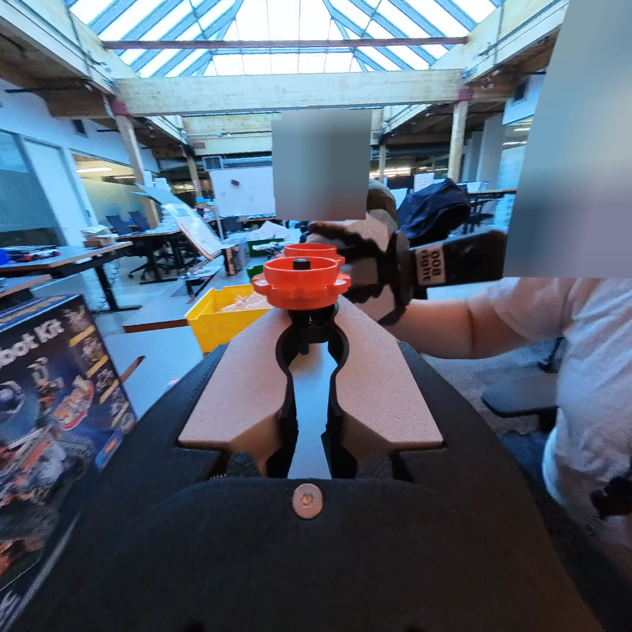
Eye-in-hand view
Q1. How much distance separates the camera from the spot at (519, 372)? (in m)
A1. 1.546 m

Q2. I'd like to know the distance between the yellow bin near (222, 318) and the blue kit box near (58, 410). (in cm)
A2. 31.6 cm

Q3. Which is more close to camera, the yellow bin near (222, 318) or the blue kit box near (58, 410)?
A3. the blue kit box

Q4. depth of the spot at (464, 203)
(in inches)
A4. 43.5 in

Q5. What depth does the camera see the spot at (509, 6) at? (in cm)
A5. 459.4 cm

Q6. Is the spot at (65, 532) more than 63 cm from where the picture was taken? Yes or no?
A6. no

